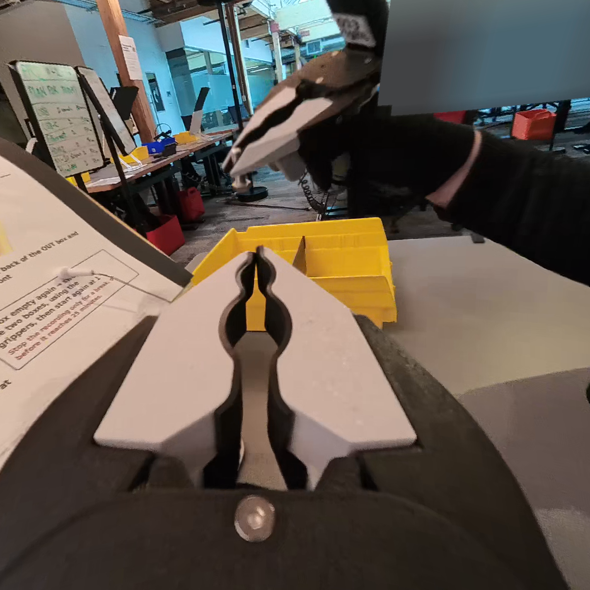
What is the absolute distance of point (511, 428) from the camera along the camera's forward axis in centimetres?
35.6

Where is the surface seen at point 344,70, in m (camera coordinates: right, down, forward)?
(0.040, -0.196, 0.291)

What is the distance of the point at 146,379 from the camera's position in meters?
0.073

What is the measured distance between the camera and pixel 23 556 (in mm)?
42

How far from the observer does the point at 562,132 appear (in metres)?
4.490

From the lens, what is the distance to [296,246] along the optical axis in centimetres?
64.5

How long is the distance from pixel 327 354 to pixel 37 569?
63 mm

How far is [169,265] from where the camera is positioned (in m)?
0.321

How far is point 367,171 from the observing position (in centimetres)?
34.9

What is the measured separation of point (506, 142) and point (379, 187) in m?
2.727

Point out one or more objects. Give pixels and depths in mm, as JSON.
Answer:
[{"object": "yellow plastic bin", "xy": [342, 267], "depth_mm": 646}]

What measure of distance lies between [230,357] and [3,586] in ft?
0.167

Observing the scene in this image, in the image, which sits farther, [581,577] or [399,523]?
[581,577]

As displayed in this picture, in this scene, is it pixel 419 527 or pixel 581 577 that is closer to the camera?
pixel 419 527

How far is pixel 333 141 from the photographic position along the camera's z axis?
0.312 meters

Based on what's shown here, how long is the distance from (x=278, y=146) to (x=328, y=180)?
95 mm

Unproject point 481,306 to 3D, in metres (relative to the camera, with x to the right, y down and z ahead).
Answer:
(0.265, 0.015, 0.522)
